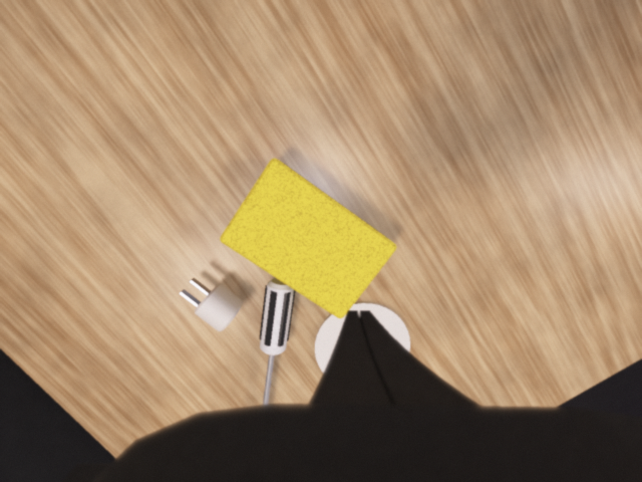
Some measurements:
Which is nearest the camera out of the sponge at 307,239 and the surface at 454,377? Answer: Pretty sure it's the sponge at 307,239.
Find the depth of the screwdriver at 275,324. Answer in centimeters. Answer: About 23.4 centimeters from the camera.
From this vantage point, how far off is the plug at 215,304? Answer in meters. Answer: Close to 0.219 meters.
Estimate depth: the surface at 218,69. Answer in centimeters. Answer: About 21.6 centimeters from the camera.
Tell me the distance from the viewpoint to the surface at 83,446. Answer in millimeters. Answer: Maybe 467 millimeters.
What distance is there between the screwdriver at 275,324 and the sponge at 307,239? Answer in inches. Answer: 3.0 inches or so.
